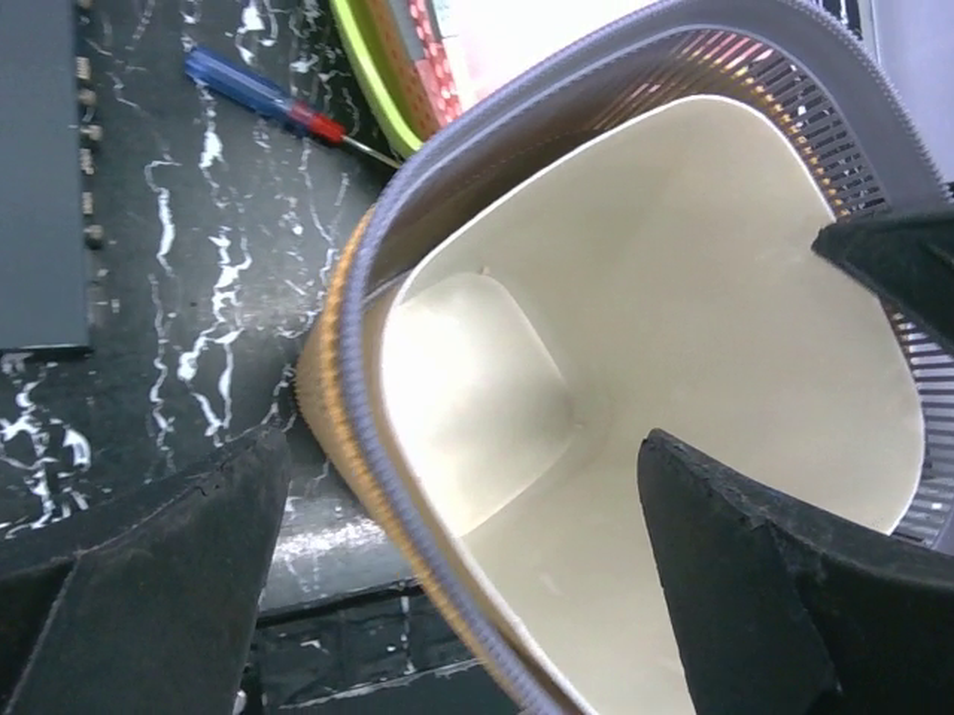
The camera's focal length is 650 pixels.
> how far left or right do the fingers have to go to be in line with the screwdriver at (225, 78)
17.8 cm to the left
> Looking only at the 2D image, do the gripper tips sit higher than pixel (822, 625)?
yes
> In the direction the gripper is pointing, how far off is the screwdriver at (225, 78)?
37.9 cm
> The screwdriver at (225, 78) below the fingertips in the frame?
no
